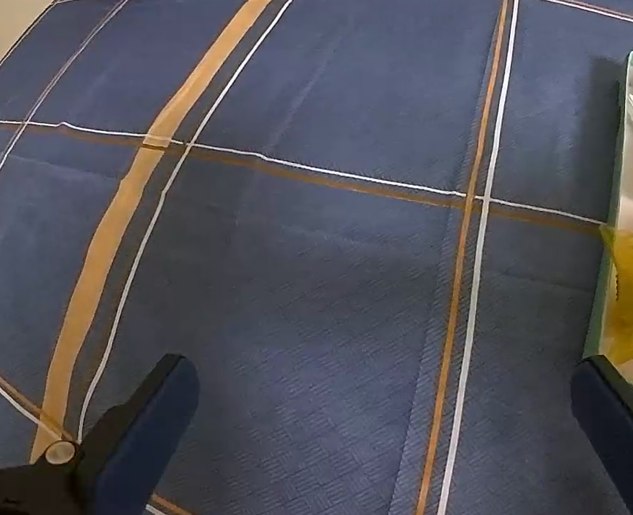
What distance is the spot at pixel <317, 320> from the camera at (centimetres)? The z-distance from the camera to the spot at pixel <317, 320> is 22.8 centimetres.
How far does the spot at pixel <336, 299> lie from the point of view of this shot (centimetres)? From the lens, the spot at pixel <336, 299> is about 23.1 centimetres away.
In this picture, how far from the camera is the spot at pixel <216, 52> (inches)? From the lens, the spot at pixel <216, 52> is about 13.6 inches away.
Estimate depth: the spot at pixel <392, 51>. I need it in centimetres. The distance between the lens and the spot at pixel <392, 51> is 30.4 centimetres.
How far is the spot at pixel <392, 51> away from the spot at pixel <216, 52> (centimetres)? The distance separating the spot at pixel <392, 51> and the spot at pixel <216, 52> is roughly 15.1 centimetres.
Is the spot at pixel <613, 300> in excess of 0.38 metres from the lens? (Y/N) N
